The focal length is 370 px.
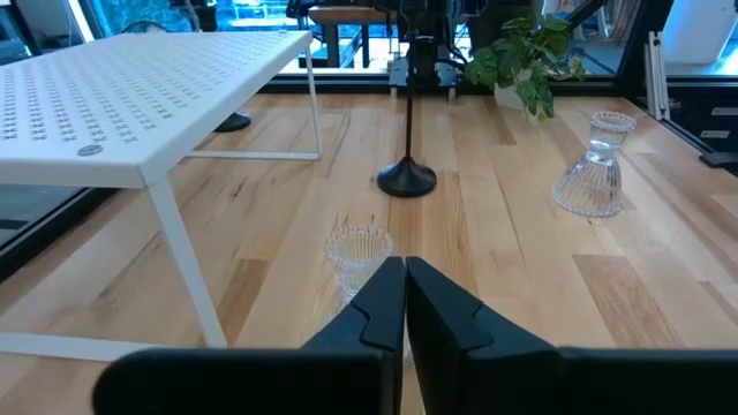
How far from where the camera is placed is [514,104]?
647 millimetres

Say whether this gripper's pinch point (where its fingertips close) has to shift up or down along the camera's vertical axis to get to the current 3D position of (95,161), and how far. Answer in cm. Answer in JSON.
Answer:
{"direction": "up", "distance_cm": 4.1}

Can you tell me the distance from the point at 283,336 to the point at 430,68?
0.587 metres

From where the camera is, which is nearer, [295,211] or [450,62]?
[295,211]

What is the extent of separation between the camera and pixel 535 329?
0.911ft

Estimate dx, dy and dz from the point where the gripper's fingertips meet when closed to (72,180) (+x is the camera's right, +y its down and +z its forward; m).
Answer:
(-0.145, -0.033, 0.057)

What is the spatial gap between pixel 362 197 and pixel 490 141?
23.7cm

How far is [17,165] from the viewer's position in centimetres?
16.6

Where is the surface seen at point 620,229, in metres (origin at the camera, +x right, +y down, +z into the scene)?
(0.249, 0.019, 0.370)

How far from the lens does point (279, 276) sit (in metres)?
0.329

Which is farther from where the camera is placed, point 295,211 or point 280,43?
point 295,211

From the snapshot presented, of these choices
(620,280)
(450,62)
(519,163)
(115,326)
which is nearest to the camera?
(115,326)

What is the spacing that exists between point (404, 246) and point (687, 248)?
0.868 feet

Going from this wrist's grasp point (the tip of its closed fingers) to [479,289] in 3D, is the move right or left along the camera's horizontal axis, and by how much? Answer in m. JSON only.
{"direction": "right", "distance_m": 0.080}

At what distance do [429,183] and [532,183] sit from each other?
12.6cm

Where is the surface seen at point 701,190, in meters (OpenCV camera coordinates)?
(0.380, -0.023, 0.425)

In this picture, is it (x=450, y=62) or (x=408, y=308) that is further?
(x=450, y=62)

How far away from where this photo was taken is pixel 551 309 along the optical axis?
0.293 meters

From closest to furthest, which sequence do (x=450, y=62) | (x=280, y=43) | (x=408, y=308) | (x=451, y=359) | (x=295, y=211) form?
(x=451, y=359)
(x=408, y=308)
(x=280, y=43)
(x=295, y=211)
(x=450, y=62)

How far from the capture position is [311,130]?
59.1cm

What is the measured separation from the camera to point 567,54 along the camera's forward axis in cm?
60.9

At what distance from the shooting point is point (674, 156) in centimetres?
49.6

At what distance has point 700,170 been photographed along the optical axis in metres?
0.462

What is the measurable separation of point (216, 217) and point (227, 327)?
0.157m

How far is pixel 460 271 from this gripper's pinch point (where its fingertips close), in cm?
23.2

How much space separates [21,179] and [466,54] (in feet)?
2.317

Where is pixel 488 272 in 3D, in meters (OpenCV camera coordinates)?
(0.102, 0.054, 0.327)
